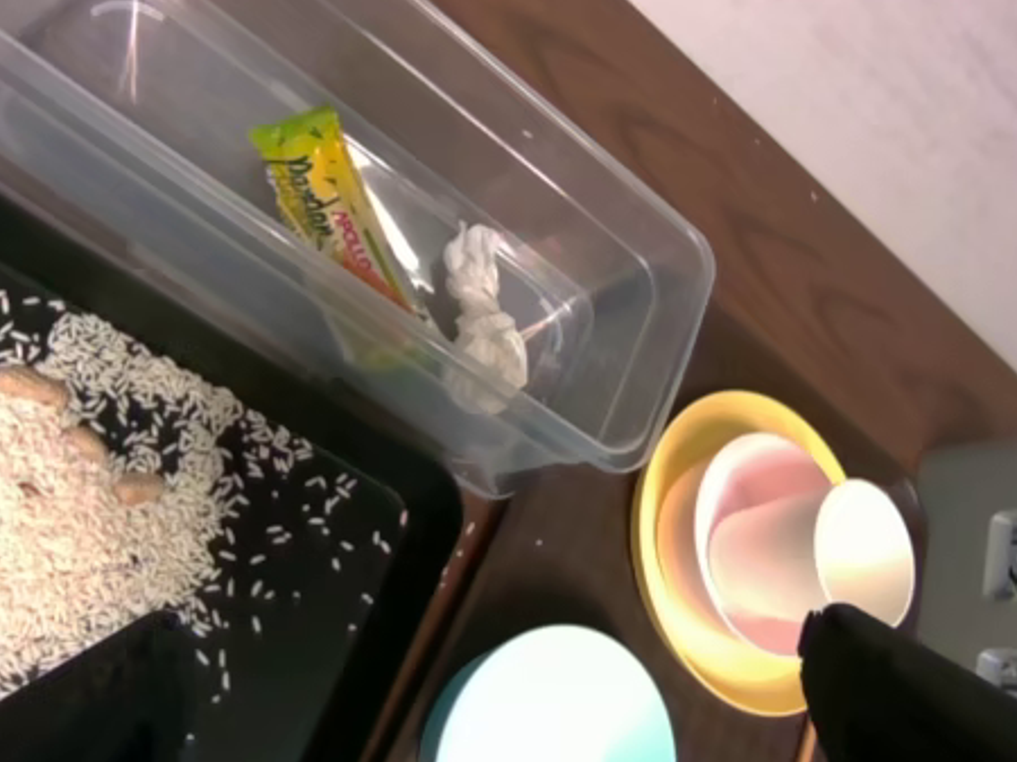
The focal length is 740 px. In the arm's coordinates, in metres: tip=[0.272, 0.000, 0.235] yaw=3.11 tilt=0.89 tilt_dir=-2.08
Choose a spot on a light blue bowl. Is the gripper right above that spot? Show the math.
Light blue bowl: pixel (550, 715)
Spot straight below the gripper: (198, 626)
Error right in the picture ≈ 0.160 m
Error up in the picture ≈ -0.040 m
Picture right, in the arm's axes = (cos(yaw), sin(yaw)) = (cos(3.11), sin(3.11)) = (-1.000, 0.032)
Picture up, in the arm's axes = (-sin(yaw), cos(yaw)) = (-0.032, -1.000)
Move = error right × picture right + error up × picture up = 0.160 × (-1.000, 0.032) + (-0.040) × (-0.032, -1.000) = (-0.159, 0.045) m
Target = tip + move = (0.272, 0.000) + (-0.159, 0.045) = (0.113, 0.045) m
Length of the move = √((-0.159)² + 0.045²) = 0.165 m
Lined up (within 0.02 m)? 0.165 ≥ 0.02, so no
